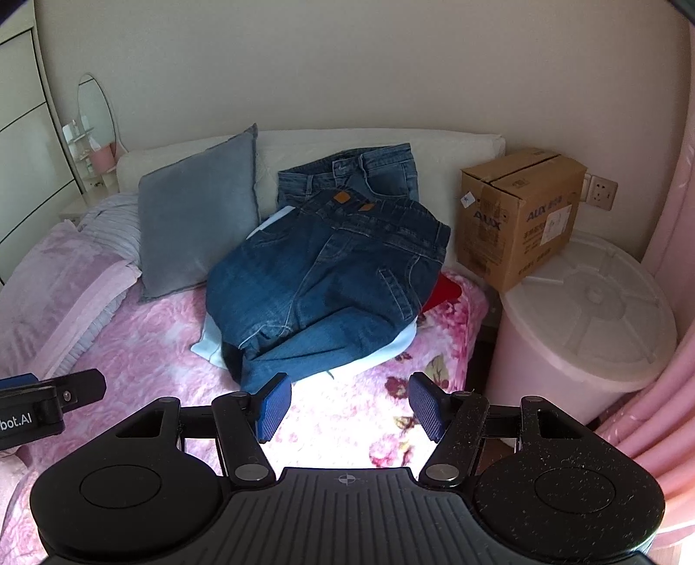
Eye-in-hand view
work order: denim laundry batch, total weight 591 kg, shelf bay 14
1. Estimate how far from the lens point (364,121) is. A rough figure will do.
approx. 0.81 meters
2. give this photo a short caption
gripper facing denim clothes on a bed
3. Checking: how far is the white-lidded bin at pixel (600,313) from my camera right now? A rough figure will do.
approx. 0.56 meters
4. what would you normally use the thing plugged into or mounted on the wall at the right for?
it's a wall socket, used for plugging in electrical devices.
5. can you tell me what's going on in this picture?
a robot gripper is reaching toward a bed with a pink floral cover, where some denim clothes and pillows are lying, next to a cardboard box on a round lidded bin.
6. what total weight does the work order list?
591 kg
